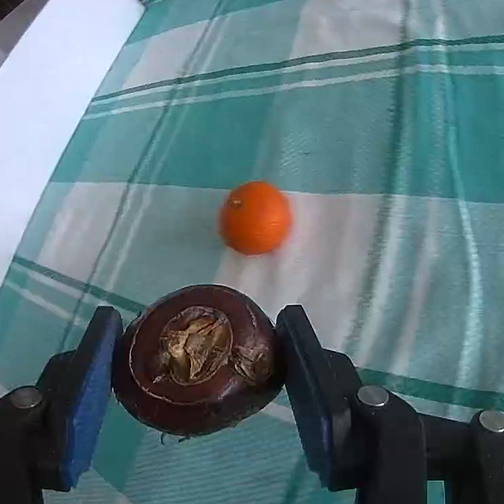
**To touch the orange seen at (256, 218), would the camera have to travel farther than the dark brown round fruit seen at (199, 363) is from it?**
Yes.

**Would the dark brown round fruit seen at (199, 363) need a longer hook than the orange seen at (256, 218) to pull it in to the camera?**
No.

**After turning the picture upside down, would the orange seen at (256, 218) end up nearer the bottom edge than the dark brown round fruit seen at (199, 363)?**
Yes.

